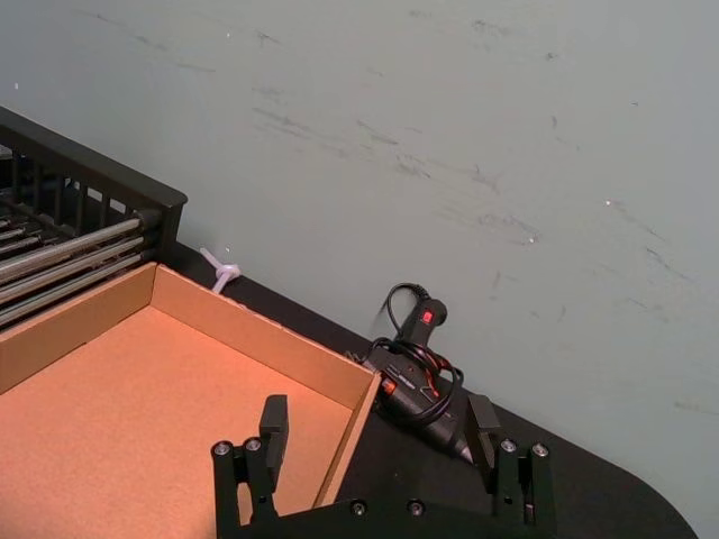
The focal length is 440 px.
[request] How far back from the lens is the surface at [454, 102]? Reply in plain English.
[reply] 34.7 centimeters.
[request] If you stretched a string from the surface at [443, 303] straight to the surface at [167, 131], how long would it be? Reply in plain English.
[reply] It's about 31.6 centimeters.
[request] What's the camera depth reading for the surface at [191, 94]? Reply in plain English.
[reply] The depth is 41.5 centimeters.
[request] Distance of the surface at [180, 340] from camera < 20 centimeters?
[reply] No
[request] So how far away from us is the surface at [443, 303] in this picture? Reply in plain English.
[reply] It's about 39.2 centimeters away.
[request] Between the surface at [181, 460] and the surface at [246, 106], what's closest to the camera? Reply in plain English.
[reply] The surface at [181, 460].
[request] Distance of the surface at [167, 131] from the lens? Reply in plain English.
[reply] 43.6 centimeters from the camera.
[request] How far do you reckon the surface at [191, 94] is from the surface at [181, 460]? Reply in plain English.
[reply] Around 32.6 centimeters.
